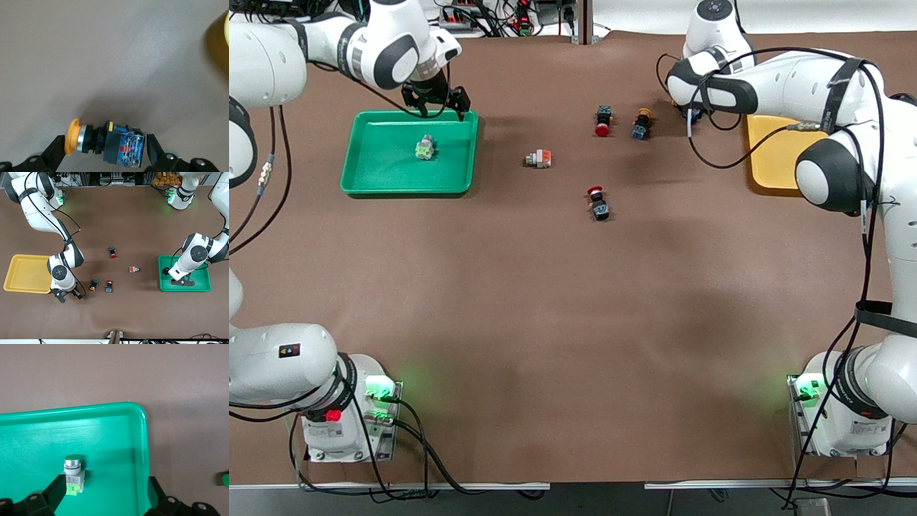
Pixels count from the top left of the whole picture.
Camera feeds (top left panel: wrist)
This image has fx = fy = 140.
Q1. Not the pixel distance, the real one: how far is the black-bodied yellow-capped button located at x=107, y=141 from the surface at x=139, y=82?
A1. Straight line: 0.076 metres.

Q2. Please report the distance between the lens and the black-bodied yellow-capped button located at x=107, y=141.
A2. Maybe 0.141 metres.

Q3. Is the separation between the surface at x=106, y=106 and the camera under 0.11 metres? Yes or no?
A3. No.

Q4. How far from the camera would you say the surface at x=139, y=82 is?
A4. That's 0.168 metres.

